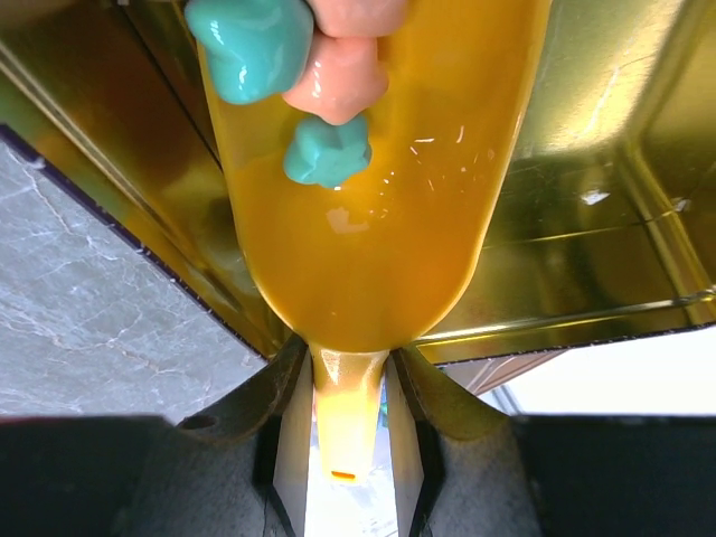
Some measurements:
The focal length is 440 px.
Measured in 3D, the distance from pixel x=190, y=321 to pixel x=694, y=368 is 633 mm.
The z-distance from the camera to pixel x=694, y=368 is 559 mm.
For pixel x=326, y=81 versus pixel x=190, y=321, closer to the camera is pixel x=326, y=81.
Measured from the camera, pixel x=354, y=243 is 114 mm away.
Of the two, pixel x=245, y=93 and pixel x=152, y=333, the one nearest the camera is pixel x=245, y=93.
The camera's distance to pixel x=63, y=36 comes out to 79 mm.
A string stretched from pixel x=245, y=93 to pixel x=152, y=333 would measure 155 mm.
